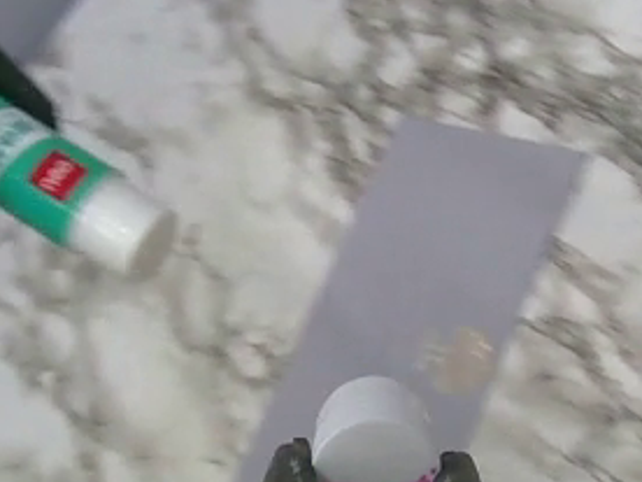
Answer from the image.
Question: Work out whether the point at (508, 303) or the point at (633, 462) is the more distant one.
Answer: Between the point at (508, 303) and the point at (633, 462), the greater distance from the camera belongs to the point at (508, 303).

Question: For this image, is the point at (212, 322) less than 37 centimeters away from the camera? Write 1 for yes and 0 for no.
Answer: 0

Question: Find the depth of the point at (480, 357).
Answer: The point at (480, 357) is at a depth of 40.2 centimeters.

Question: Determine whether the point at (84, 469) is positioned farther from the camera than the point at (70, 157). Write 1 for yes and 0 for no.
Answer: 1

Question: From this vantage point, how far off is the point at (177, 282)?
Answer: The camera is separated from the point at (177, 282) by 53.3 centimeters.

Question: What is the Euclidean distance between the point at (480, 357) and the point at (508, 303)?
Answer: The distance separating the point at (480, 357) and the point at (508, 303) is roughly 2.7 centimeters.

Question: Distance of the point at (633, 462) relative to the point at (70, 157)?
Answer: Taking depth into account, the point at (70, 157) and the point at (633, 462) are 25.5 centimeters apart.

